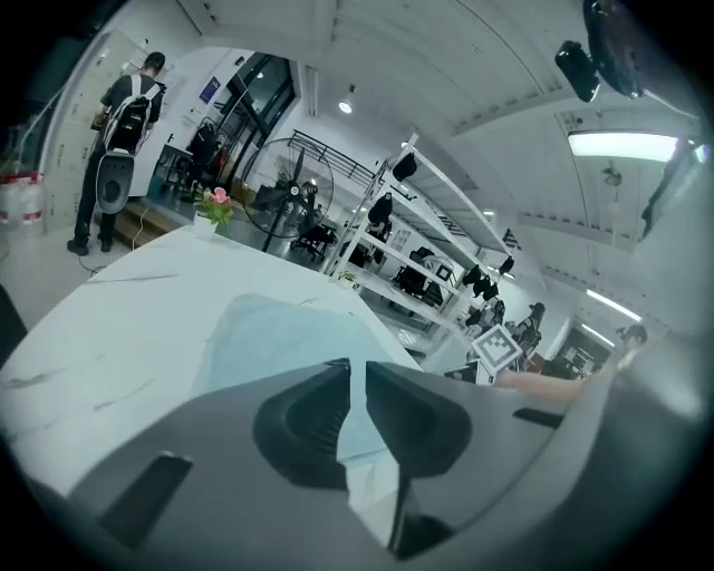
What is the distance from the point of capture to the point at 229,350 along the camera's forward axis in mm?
186

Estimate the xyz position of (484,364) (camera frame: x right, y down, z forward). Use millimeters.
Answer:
(204, 131, 213)

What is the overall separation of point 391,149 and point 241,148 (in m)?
5.211

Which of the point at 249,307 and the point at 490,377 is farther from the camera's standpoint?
the point at 249,307

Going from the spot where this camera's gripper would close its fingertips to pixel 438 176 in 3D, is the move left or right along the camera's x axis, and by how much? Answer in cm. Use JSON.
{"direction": "right", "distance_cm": 75.3}

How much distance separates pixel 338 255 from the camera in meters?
1.986

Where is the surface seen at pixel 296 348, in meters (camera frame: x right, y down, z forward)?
(-0.102, 0.113, 0.265)

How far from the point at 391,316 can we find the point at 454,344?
1105 mm

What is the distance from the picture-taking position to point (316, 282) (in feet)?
1.980

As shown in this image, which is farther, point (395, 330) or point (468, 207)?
point (395, 330)

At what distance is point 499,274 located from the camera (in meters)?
1.926

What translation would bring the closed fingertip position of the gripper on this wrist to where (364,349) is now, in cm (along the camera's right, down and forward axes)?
(1.0, 10.3, 26.1)

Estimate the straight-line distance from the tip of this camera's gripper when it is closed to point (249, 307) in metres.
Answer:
0.277

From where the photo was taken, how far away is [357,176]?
599.5cm

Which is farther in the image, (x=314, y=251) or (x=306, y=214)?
(x=314, y=251)

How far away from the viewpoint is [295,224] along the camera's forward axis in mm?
1373

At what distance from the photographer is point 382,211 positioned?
1250 millimetres

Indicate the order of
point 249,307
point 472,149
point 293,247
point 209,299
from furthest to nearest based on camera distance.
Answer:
1. point 293,247
2. point 472,149
3. point 249,307
4. point 209,299

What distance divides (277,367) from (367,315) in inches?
15.57

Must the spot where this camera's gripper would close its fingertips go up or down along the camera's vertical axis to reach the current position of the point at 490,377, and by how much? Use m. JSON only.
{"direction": "down", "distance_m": 0.096}

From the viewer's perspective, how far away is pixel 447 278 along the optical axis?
1884mm

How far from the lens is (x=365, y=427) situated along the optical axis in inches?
7.26

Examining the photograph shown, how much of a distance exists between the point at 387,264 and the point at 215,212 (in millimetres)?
5612

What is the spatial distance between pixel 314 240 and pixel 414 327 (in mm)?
2211

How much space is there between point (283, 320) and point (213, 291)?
0.148 m

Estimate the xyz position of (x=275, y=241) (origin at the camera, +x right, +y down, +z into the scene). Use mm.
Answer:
(-1312, -648, 2524)

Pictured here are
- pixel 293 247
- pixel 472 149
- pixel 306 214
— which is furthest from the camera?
pixel 293 247
